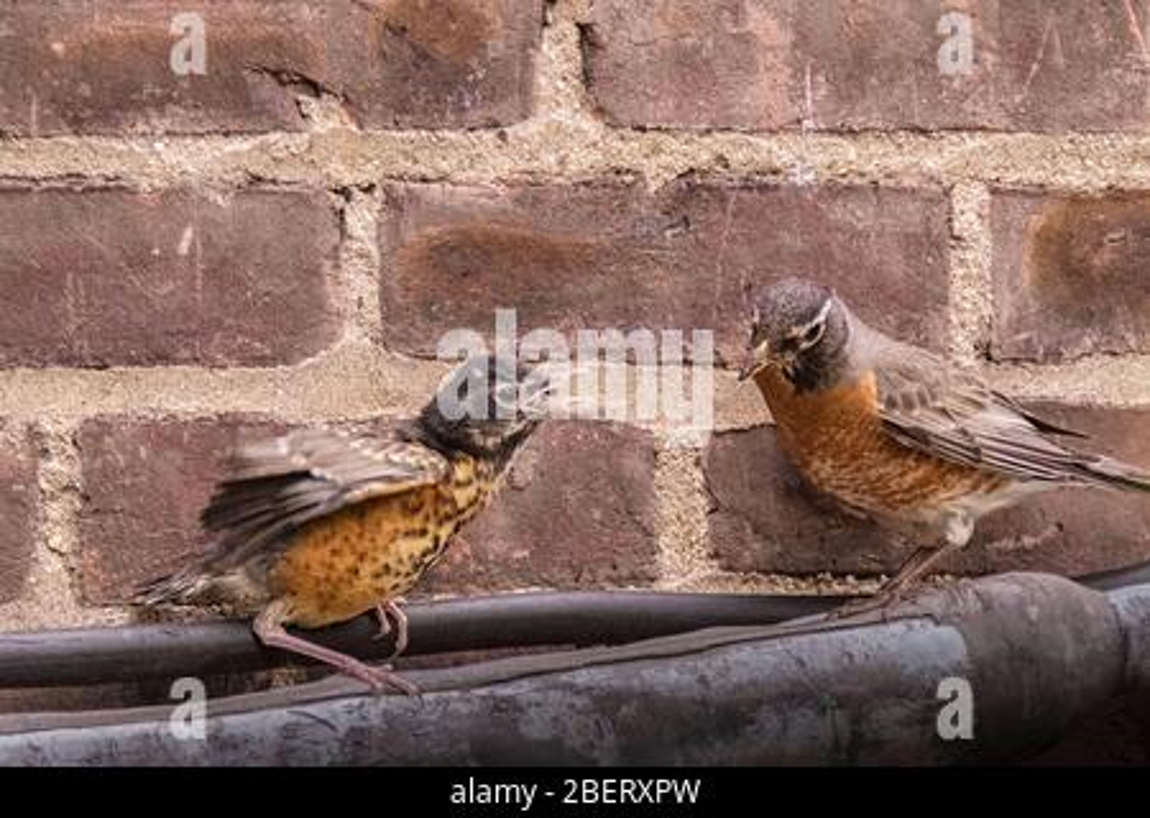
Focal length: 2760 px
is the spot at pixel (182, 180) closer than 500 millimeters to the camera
No.
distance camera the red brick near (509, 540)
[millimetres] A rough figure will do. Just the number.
978
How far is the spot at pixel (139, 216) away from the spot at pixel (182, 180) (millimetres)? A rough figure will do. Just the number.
19
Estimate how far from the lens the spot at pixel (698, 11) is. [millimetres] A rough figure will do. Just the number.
972
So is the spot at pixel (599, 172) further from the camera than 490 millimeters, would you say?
Yes.
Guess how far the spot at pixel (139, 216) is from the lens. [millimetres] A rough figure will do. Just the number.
949
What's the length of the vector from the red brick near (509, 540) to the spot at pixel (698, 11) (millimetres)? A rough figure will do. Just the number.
198
